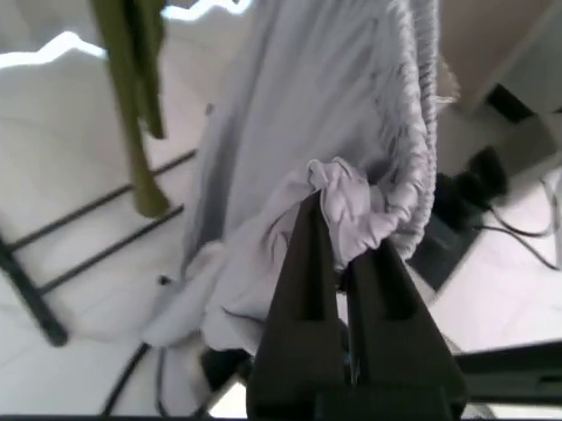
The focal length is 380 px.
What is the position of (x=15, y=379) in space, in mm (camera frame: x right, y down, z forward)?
(-585, 374, 865)

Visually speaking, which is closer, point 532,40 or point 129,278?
point 129,278

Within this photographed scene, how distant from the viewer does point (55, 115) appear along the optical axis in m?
1.19

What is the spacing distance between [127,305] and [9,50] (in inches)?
35.85

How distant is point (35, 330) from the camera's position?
0.92 metres

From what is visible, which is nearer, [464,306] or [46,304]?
[46,304]

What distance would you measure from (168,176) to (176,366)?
62.1 cm

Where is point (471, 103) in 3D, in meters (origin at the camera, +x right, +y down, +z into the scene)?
(0.795, -0.448, 1.555)

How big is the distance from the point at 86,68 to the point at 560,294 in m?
1.80

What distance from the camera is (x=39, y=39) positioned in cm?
125.4

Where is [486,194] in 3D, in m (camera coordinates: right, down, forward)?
(0.323, -0.025, 0.583)

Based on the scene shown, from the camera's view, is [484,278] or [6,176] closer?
[6,176]

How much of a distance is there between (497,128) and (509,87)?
0.602 feet

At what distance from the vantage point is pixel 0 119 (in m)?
1.15

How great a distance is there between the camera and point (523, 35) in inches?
51.72

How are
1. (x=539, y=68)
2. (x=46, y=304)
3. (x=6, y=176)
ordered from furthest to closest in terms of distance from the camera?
(x=539, y=68) → (x=6, y=176) → (x=46, y=304)

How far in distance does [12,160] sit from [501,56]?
5.484 feet

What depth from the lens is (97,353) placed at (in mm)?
917

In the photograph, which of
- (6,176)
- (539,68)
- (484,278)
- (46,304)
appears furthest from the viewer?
(539,68)

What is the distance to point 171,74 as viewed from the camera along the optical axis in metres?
1.37

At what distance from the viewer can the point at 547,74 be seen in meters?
1.46

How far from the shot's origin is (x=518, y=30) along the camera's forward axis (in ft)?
4.33

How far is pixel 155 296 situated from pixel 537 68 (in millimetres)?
1635
